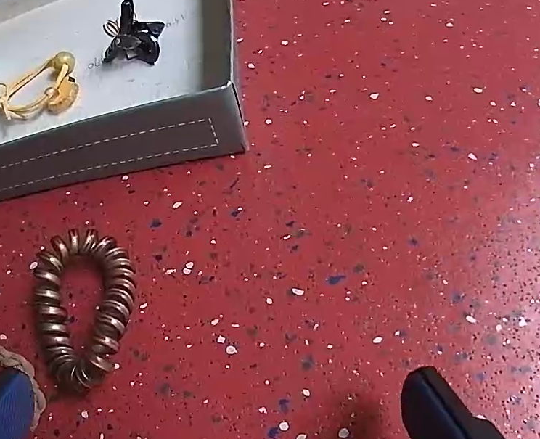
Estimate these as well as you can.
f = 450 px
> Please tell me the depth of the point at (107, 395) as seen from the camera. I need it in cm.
Approximately 13.8 cm
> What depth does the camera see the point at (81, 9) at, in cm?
Approximately 28.0 cm
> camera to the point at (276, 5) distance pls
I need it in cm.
Approximately 24.5 cm
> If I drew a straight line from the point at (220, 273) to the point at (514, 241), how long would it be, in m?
Approximately 0.110 m
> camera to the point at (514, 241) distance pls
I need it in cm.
Approximately 14.9 cm
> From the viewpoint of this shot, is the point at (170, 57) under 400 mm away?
Yes
